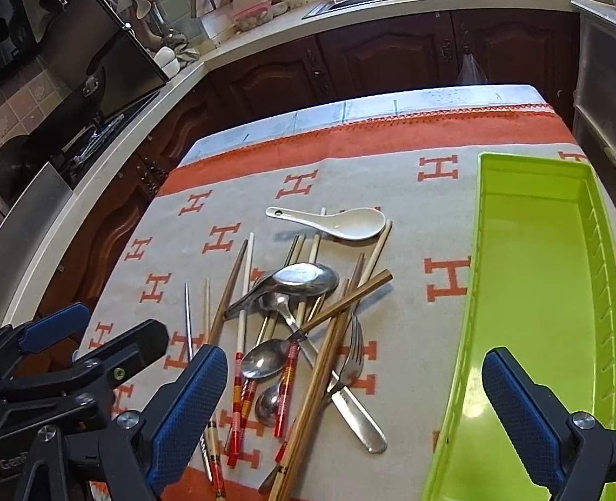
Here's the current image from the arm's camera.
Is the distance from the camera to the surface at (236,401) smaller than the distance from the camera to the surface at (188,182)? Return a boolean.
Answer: true
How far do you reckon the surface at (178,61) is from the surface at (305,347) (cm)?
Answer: Just about 107.1 cm.
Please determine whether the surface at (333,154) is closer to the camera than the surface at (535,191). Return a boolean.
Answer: false
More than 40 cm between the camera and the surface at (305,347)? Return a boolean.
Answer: false
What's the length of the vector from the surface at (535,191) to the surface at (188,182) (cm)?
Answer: About 51.4 cm apart.
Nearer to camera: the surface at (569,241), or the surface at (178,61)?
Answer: Pretty sure it's the surface at (569,241).
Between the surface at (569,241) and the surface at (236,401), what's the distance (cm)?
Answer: Best guess: 32.3 cm.
